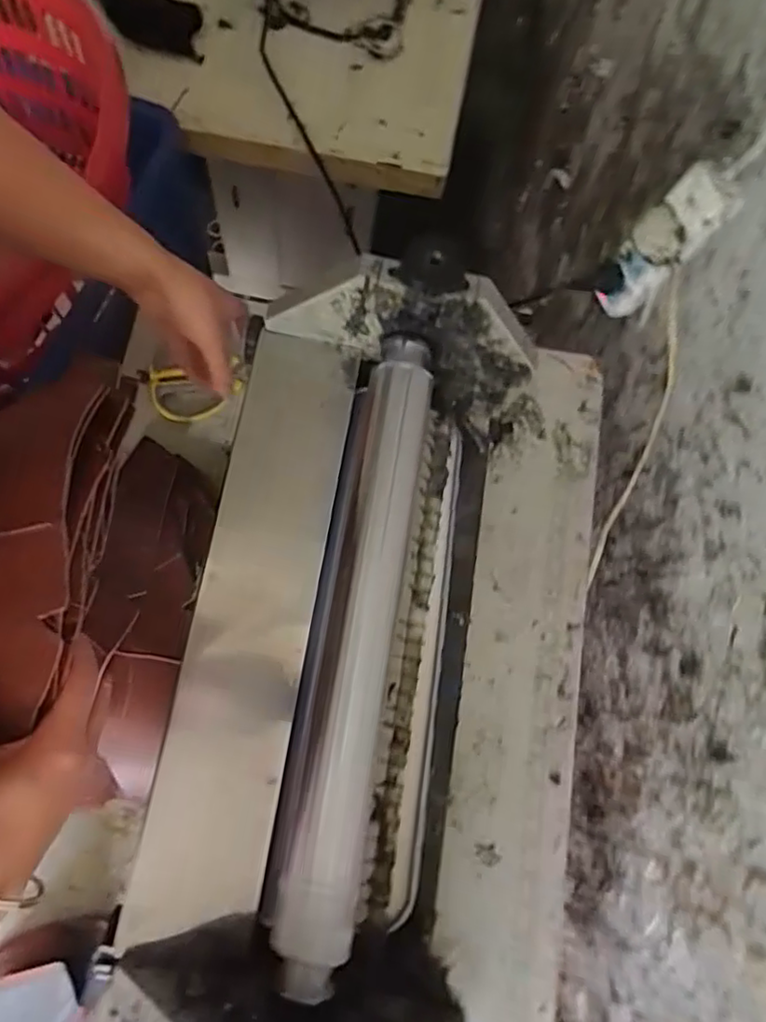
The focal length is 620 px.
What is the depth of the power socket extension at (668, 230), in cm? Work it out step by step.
Endpoints: (727, 173), (600, 307)
Actual span ≈ 19.4 cm
Apparent span = sqrt((727 - 600)^2 + (307 - 173)^2) = 185 px
Depth = focal length * actual span / apparent span = 620 * 19.4 / 185 = 65.0 cm
